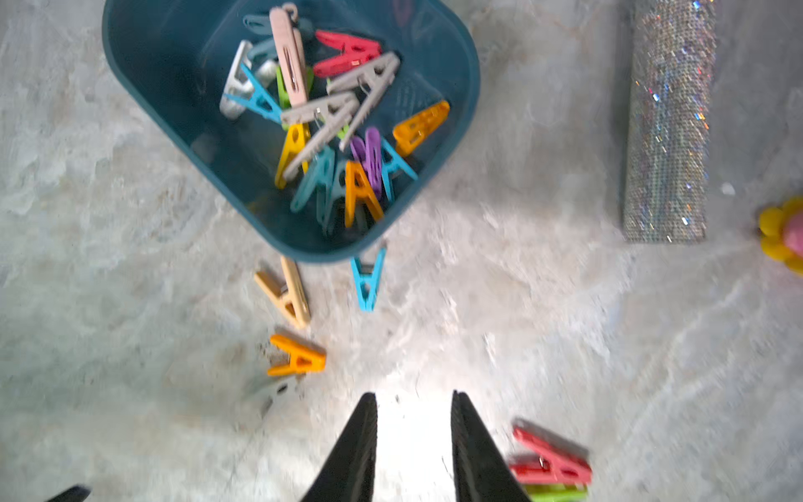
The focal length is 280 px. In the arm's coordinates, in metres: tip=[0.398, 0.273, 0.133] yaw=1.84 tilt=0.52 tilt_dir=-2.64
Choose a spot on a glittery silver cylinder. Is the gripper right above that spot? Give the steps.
Glittery silver cylinder: pixel (673, 35)
Spot straight below the gripper: (427, 325)
Offset right in the image: about 0.149 m
Offset up in the image: about 0.174 m
Image right, in the arm's axes = (cos(yaw), sin(yaw)) = (cos(1.84), sin(1.84)) = (-0.266, 0.964)
Image up, in the arm's axes = (-sin(yaw), cos(yaw)) = (-0.964, -0.266)
Move = offset right * image right + offset up * image up = 0.149 * (-0.266, 0.964) + 0.174 * (-0.964, -0.266) = (-0.207, 0.097) m
Target = tip + move = (0.398, 0.273) + (-0.207, 0.097) = (0.191, 0.370) m
Length of the move = sqrt((-0.207)^2 + 0.097^2) = 0.229 m
Lined up (within 0.02 m)? 0.229 >= 0.02, so no
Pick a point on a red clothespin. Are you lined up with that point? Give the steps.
Red clothespin: pixel (361, 49)
Spot straight below the gripper: (427, 325)
Offset right in the image: about -0.054 m
Offset up in the image: about 0.204 m
Image right, in the arm's axes = (cos(yaw), sin(yaw)) = (cos(1.84), sin(1.84)) = (-0.266, 0.964)
Image up, in the arm's axes = (-sin(yaw), cos(yaw)) = (-0.964, -0.266)
Move = offset right * image right + offset up * image up = -0.054 * (-0.266, 0.964) + 0.204 * (-0.964, -0.266) = (-0.182, -0.106) m
Target = tip + move = (0.398, 0.273) + (-0.182, -0.106) = (0.216, 0.167) m
Length of the move = sqrt((-0.182)^2 + (-0.106)^2) = 0.211 m
Lined up (within 0.02 m)? 0.211 >= 0.02, so no
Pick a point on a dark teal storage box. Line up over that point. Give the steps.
Dark teal storage box: pixel (171, 42)
Spot straight below the gripper: (427, 325)
Offset right in the image: about -0.208 m
Offset up in the image: about 0.211 m
Image right, in the arm's axes = (cos(yaw), sin(yaw)) = (cos(1.84), sin(1.84)) = (-0.266, 0.964)
Image up, in the arm's axes = (-sin(yaw), cos(yaw)) = (-0.964, -0.266)
Move = offset right * image right + offset up * image up = -0.208 * (-0.266, 0.964) + 0.211 * (-0.964, -0.266) = (-0.148, -0.257) m
Target = tip + move = (0.398, 0.273) + (-0.148, -0.257) = (0.250, 0.016) m
Length of the move = sqrt((-0.148)^2 + (-0.257)^2) = 0.297 m
Lined up before moving (within 0.02 m)? 0.297 >= 0.02, so no
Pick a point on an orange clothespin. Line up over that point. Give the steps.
Orange clothespin: pixel (419, 126)
Spot straight below the gripper: (427, 325)
Offset right in the image: about -0.006 m
Offset up in the image: about 0.141 m
Image right, in the arm's axes = (cos(yaw), sin(yaw)) = (cos(1.84), sin(1.84)) = (-0.266, 0.964)
Image up, in the arm's axes = (-sin(yaw), cos(yaw)) = (-0.964, -0.266)
Move = offset right * image right + offset up * image up = -0.006 * (-0.266, 0.964) + 0.141 * (-0.964, -0.266) = (-0.134, -0.043) m
Target = tip + move = (0.398, 0.273) + (-0.134, -0.043) = (0.264, 0.230) m
Length of the move = sqrt((-0.134)^2 + (-0.043)^2) = 0.141 m
Lined up before moving (within 0.02 m)? 0.141 >= 0.02, so no
